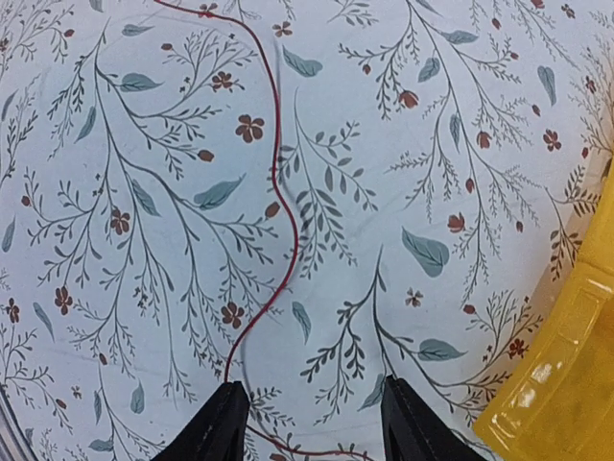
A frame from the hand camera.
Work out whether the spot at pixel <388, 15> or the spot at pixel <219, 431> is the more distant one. the spot at pixel <388, 15>
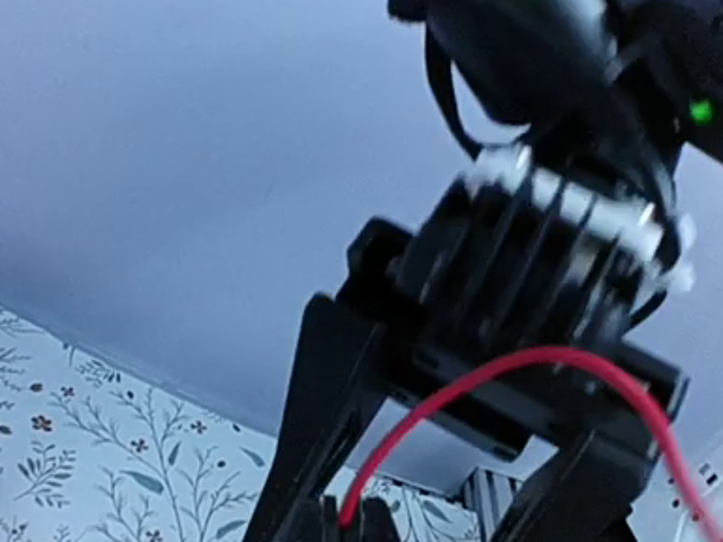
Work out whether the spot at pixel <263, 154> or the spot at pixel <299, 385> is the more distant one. the spot at pixel <263, 154>
